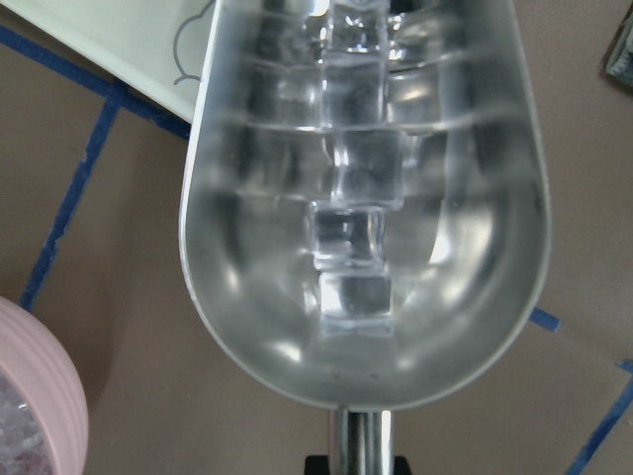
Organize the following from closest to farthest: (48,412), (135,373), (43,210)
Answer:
(48,412) < (43,210) < (135,373)

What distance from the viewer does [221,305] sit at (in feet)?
0.444

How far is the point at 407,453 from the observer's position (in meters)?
0.326

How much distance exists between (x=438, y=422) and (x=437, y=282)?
22.3 centimetres

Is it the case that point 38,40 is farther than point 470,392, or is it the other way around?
point 470,392

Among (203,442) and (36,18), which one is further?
(203,442)

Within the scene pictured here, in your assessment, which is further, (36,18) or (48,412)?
(36,18)

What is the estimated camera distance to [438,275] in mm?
139

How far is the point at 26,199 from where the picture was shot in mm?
295

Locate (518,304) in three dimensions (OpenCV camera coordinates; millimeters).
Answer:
(60, 20, 136)

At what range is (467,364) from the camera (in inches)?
5.29

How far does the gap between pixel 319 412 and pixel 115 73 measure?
256 mm

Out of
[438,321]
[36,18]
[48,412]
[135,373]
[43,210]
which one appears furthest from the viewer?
[135,373]

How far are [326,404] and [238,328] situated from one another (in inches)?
1.31

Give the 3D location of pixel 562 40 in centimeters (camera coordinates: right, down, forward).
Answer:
(14.7, -11.8, 27.5)

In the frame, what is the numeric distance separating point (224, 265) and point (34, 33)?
237 millimetres

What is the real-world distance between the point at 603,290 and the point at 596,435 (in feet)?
0.353

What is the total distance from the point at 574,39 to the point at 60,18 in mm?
308

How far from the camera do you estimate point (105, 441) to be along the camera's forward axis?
326mm

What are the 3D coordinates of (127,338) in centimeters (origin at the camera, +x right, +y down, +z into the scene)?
(-13.0, 7.0, 31.2)

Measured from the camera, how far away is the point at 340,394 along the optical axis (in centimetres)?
12.4

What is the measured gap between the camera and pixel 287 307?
140 mm

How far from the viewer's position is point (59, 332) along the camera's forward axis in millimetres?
311
